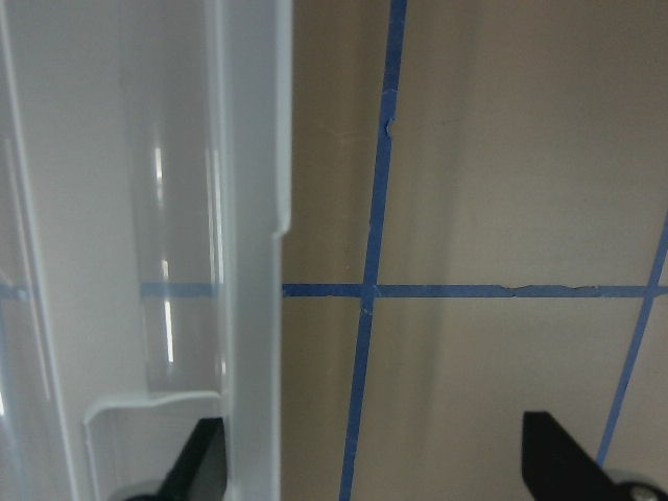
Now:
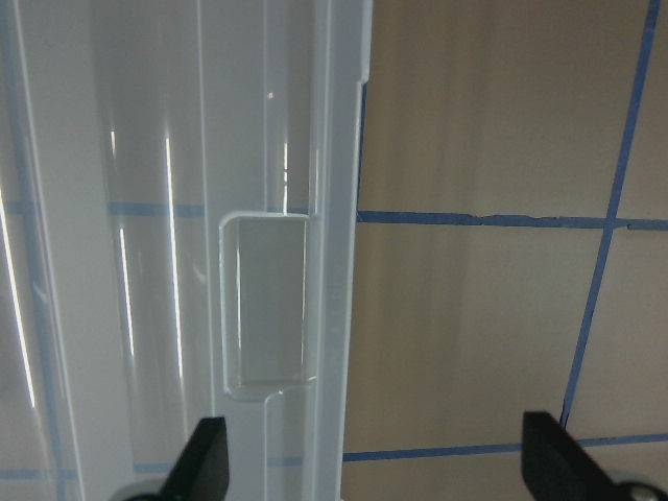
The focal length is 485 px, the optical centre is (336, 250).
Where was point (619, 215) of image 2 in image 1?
[661, 283]
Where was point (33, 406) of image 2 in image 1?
out of view
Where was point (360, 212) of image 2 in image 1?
[380, 286]
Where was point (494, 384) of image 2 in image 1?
[519, 462]
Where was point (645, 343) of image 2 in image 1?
out of view
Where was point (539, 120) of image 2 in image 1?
[581, 183]
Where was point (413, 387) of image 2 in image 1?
[432, 469]
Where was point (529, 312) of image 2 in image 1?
[560, 387]
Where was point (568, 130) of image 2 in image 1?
[612, 194]
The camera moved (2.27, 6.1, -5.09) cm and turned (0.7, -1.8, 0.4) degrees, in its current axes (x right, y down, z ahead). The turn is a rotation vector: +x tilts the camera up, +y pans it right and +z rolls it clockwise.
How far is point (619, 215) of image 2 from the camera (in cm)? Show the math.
Match in image 1: (661, 283)
Lens distortion: small
Corrected for the turn = (661, 283) rotated by (-0.7, 1.8, -0.4) degrees = (684, 287)
Shift in y = 287 - 215 = 72 px
Pixels from centre = 287 - 250 = 37 px
Depth = (focal length × move down - pixels from centre × move ahead) / shift = (485 × 6.1 - 37 × (-5.09)) / 72 = (2958.5 - (-188.33)) / 72 = 3146.83 / 72 = 43.7 cm
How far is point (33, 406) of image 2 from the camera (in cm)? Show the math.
Match in image 1: out of view, so can't triangulate
Depth ≈ 40.4 cm
